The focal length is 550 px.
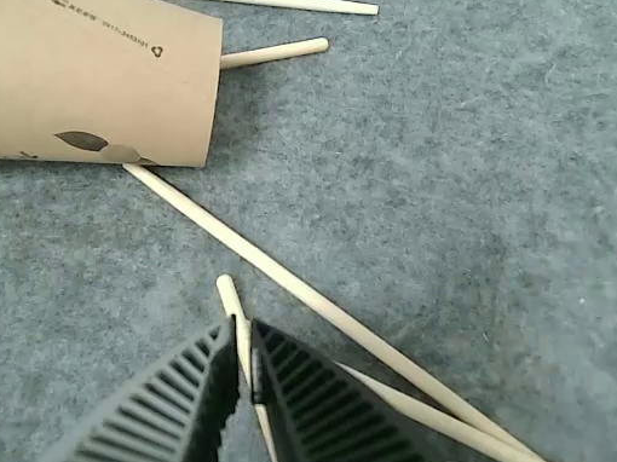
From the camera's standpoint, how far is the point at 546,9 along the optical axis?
0.206 m

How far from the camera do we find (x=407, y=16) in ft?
0.648

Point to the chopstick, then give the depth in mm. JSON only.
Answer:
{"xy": [231, 304], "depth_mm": 154}

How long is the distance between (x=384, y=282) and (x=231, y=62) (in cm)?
8.7

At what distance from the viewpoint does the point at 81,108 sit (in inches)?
5.40

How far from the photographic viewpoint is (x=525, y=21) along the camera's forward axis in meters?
0.203

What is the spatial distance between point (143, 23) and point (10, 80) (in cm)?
3.5

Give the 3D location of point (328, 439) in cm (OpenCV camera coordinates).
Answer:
(0.3, 3.3, 8.7)

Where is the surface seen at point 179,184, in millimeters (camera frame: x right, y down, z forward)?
(-39, -14, 167)

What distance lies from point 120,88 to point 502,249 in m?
0.121

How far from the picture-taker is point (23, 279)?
5.94 inches

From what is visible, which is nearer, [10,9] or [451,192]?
[10,9]

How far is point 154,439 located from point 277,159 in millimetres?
105

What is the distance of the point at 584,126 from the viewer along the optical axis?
192 mm

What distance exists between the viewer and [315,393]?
0.321 ft

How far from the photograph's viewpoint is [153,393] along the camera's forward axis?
0.097 meters

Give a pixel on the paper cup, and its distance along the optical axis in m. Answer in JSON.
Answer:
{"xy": [56, 69], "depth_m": 0.132}
